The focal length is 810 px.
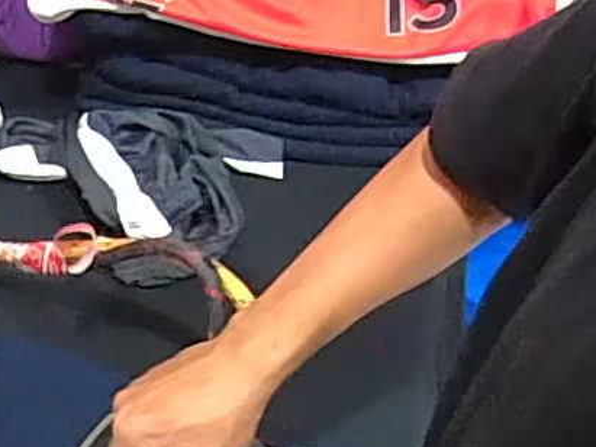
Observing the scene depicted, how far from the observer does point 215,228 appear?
2.750ft

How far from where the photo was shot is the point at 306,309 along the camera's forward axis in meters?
0.505

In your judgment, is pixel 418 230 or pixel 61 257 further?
pixel 61 257

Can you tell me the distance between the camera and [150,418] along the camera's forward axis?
48.1 centimetres

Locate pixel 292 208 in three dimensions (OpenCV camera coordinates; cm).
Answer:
(-0.9, -1.7, 92.3)

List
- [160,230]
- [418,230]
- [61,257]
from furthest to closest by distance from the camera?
[160,230] > [61,257] > [418,230]

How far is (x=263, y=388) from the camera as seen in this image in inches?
19.47

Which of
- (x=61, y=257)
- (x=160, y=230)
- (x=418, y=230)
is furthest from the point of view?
(x=160, y=230)

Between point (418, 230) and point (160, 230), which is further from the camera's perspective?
point (160, 230)

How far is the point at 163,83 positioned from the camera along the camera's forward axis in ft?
2.817

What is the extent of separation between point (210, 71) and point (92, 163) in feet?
0.532

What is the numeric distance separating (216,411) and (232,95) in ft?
1.537

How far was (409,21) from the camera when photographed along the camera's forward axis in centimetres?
86.0

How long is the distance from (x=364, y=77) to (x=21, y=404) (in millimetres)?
498

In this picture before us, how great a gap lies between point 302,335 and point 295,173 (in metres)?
0.435

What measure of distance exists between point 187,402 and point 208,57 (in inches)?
18.06

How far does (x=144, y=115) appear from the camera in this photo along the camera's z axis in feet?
2.823

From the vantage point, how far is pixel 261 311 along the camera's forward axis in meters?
0.514

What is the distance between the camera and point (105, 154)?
81.2 cm

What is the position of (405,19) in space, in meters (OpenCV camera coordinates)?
(0.106, -0.209, 0.862)

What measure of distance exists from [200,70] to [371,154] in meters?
0.219

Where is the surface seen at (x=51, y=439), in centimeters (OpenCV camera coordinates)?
(-20.3, 17.8, 64.4)
